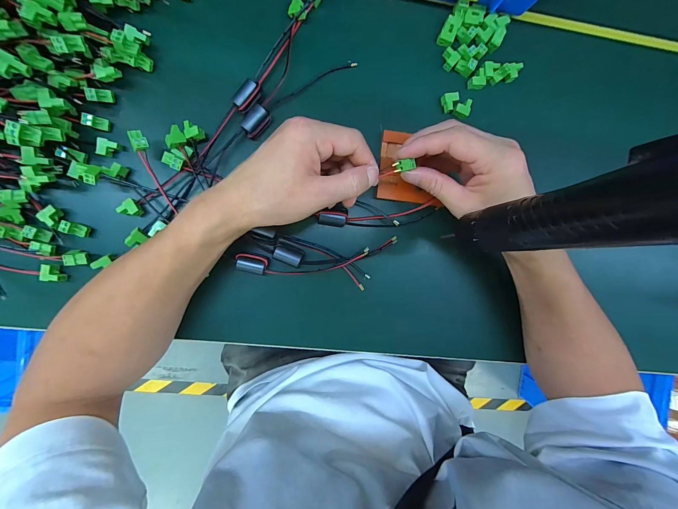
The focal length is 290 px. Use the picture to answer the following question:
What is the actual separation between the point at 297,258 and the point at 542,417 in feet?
1.06

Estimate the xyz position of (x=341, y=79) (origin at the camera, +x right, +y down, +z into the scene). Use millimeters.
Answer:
(3, -187, 308)

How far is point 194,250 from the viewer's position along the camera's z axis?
0.739 ft

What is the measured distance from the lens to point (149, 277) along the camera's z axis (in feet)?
0.74

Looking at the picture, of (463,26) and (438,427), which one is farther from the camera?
(438,427)

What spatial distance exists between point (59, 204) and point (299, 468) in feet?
1.11

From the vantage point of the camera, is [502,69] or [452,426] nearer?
[502,69]

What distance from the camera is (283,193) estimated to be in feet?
0.71

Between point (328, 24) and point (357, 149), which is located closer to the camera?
point (357, 149)

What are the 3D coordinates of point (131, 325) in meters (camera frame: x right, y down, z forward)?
(-0.167, 0.057, 0.233)

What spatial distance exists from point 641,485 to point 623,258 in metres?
0.25

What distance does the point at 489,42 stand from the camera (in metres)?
0.31

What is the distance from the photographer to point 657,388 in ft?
2.36

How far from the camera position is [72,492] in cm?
18.5

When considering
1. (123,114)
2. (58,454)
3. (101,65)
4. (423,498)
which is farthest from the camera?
(123,114)

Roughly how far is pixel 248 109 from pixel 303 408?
344 millimetres

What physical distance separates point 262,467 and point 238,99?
33.4 centimetres

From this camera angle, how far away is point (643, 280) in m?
0.38

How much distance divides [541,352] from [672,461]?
11.1 cm

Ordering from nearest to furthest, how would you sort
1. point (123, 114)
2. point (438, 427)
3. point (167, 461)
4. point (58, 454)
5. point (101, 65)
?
point (58, 454), point (101, 65), point (123, 114), point (438, 427), point (167, 461)

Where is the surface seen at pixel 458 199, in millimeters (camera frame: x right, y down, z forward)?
(104, -48, 253)

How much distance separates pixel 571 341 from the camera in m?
0.28

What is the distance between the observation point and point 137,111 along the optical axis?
292mm
